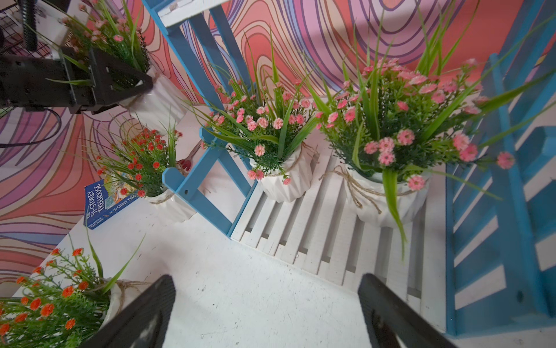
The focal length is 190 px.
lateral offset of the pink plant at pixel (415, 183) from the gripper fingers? Right: 105 millimetres
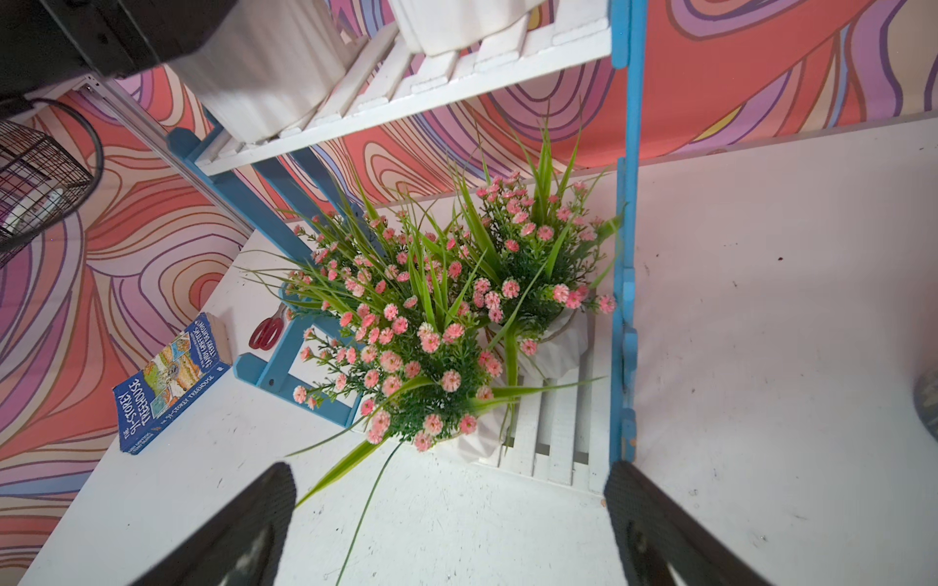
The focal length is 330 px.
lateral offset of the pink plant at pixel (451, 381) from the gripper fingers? Left: 3 millimetres
